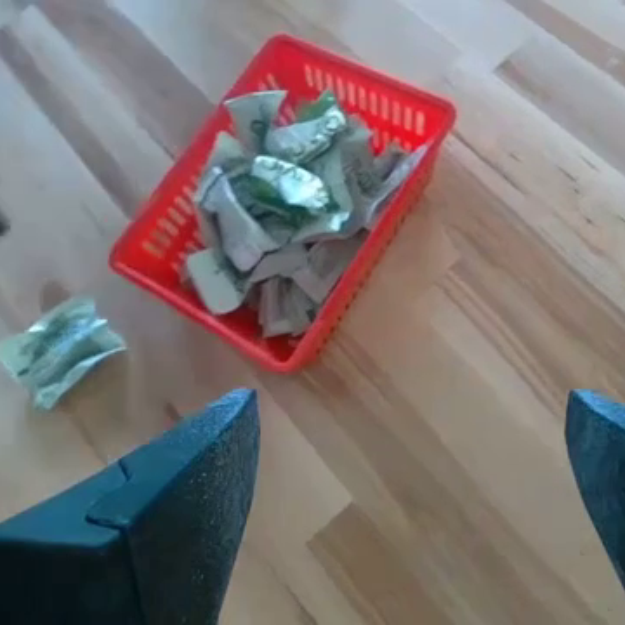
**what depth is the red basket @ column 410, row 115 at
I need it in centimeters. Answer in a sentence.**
The camera is 29.0 centimetres from the red basket @ column 410, row 115.

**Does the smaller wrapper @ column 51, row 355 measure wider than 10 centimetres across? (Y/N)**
N

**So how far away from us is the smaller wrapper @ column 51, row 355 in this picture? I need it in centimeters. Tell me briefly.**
32.1 centimetres, roughly.

